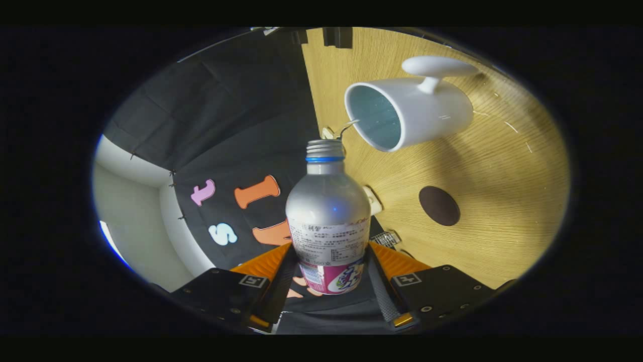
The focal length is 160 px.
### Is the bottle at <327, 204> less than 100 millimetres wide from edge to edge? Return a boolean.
True

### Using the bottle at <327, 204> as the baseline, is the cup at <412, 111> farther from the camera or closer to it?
Closer.

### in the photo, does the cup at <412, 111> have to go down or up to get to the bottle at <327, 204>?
Down.

